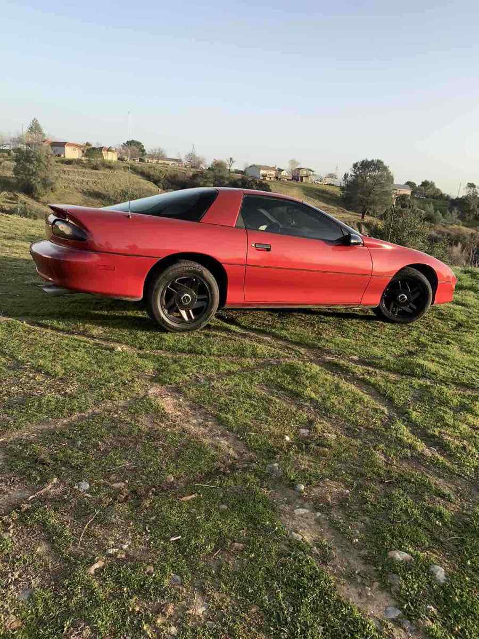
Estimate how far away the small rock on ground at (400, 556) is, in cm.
183.5
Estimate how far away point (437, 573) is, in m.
1.767
